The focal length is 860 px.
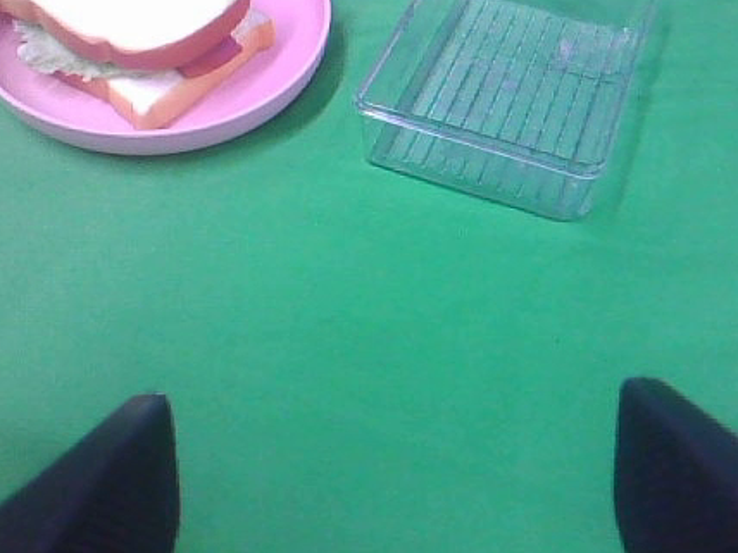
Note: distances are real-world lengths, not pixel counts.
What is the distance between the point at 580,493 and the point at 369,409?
0.094 m

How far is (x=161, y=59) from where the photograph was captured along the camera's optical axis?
0.457 metres

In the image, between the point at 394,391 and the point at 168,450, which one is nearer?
the point at 168,450

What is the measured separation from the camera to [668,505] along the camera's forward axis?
4.07 inches

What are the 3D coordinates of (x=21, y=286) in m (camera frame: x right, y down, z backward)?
(-0.166, 0.005, -0.418)

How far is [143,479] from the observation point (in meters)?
0.105

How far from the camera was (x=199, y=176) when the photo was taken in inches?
18.11

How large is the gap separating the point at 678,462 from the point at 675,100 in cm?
44.4

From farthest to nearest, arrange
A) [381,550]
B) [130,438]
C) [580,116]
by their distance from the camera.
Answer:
[580,116] → [381,550] → [130,438]

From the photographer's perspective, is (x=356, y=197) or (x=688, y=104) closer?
(x=356, y=197)

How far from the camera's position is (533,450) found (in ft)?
1.221

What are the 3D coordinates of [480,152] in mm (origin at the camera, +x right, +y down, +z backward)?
(55, -61, -422)

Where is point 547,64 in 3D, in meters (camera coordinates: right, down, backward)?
(0.109, -0.130, -0.518)

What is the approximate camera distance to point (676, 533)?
4.00 inches

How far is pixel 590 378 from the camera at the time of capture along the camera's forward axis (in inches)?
15.46

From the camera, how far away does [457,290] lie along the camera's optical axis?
0.420 metres

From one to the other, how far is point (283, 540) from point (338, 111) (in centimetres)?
24.5

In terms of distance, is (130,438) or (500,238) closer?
(130,438)

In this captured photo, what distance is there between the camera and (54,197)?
1.477 ft

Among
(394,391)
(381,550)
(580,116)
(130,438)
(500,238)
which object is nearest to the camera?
(130,438)

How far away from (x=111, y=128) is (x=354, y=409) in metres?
0.212

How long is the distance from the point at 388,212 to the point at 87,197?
0.157 metres

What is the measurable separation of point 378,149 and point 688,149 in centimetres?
17.5
